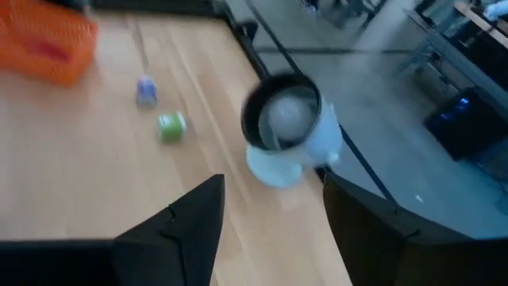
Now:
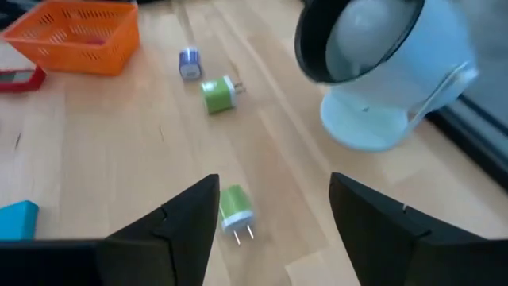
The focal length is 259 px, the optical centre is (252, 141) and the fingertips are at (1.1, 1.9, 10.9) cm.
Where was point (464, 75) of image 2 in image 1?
[333, 156]
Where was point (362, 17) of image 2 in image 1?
[284, 111]
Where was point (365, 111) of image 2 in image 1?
[278, 161]
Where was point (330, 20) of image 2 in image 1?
[262, 102]
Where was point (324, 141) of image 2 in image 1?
[247, 176]
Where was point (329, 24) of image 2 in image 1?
[261, 104]
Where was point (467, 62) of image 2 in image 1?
[335, 149]
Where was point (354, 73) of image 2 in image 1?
[275, 142]
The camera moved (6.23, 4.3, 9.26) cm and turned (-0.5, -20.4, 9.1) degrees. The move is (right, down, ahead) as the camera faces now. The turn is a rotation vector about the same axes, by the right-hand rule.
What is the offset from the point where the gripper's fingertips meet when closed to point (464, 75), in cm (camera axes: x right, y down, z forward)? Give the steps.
In image 1: (333, 156)
Lens distortion: small
Corrected for the turn = (333, 156) rotated by (0.5, 20.4, -9.1) degrees = (454, 132)
Parallax in y = 132 - 75 = 57 px
Pixels from centre = 132 - 141 = -9 px
Depth = (focal length * move down - pixels from centre * move ahead) / parallax = (259 * 4.3 - (-9) * 9.26) / 57 = (1113.7 - (-83.34)) / 57 = 1197.04 / 57 = 21.0 cm
Right of the camera: about 17.4 cm
Down from the camera: about -5.3 cm
From the fingertips = (right, down, depth) - fingertips = (17.4, -5.3, 21.0) - (1.1, 1.9, 10.9) = (16.3, -7.2, 10.1) cm
Between the fingers? no
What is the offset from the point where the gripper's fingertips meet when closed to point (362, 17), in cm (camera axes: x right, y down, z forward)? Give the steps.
In image 1: (284, 111)
Lens distortion: small
Corrected for the turn = (284, 111) rotated by (0.5, 20.4, -9.1) degrees = (380, 92)
Parallax in y = 92 - 17 = 75 px
Pixels from centre = 92 - 141 = -49 px
Depth = (focal length * move down - pixels from centre * move ahead) / parallax = (259 * 4.3 - (-49) * 9.26) / 75 = (1113.7 - (-453.74)) / 75 = 1567.44 / 75 = 20.9 cm
Right of the camera = (x - centre x) * depth / focal length = (362 - 252) * 20.9 / 259 = 8.9 cm
Down from the camera = (y - centre y) * depth / focal length = (17 - 141) * 20.9 / 259 = -10.0 cm
From the fingertips = (right, down, depth) - fingertips = (8.9, -10.0, 20.9) - (1.1, 1.9, 10.9) = (7.8, -11.9, 10.0) cm
Between the fingers? no
